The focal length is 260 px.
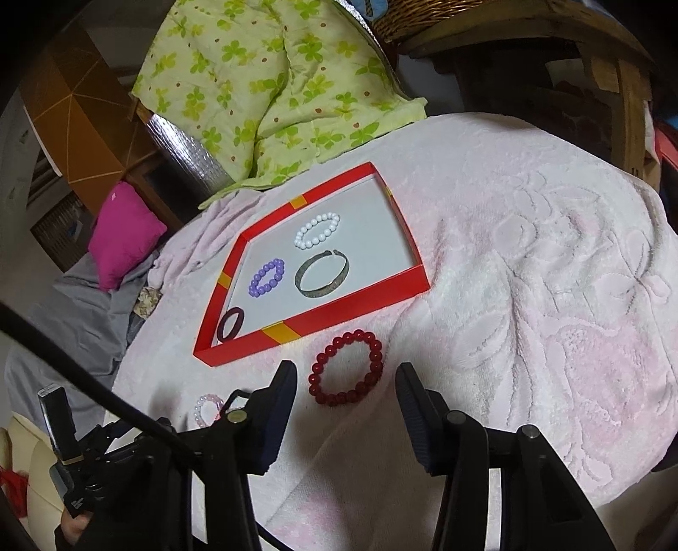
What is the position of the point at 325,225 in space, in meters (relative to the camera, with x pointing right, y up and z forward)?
(-0.025, 0.100, 0.345)

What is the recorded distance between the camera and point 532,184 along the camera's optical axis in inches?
8.81

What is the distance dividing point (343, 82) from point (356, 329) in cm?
87.1

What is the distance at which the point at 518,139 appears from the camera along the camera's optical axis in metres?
0.295

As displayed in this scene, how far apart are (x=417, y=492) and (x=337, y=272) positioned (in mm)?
215

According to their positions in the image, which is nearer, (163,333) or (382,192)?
(382,192)

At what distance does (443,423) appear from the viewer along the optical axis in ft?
0.235

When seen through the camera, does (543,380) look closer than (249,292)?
Yes

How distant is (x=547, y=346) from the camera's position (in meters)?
0.132

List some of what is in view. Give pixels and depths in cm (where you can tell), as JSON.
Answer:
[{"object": "red bead bracelet", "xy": [348, 368]}, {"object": "red tray", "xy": [339, 313], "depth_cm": 22.0}, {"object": "dark bangle", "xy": [231, 324]}, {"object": "white bead bracelet", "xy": [318, 231]}, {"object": "silver cuff", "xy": [323, 276], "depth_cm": 27.6}]

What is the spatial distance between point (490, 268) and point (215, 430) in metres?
0.215

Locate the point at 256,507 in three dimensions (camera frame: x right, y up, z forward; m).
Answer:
(-0.073, -0.174, 0.156)

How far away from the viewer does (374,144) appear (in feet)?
1.811

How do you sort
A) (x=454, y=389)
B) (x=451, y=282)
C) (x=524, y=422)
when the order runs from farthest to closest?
(x=451, y=282), (x=454, y=389), (x=524, y=422)

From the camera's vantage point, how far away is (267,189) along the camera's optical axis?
0.741 m

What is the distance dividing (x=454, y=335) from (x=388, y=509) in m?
0.128

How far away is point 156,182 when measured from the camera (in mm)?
837

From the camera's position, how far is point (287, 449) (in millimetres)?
180
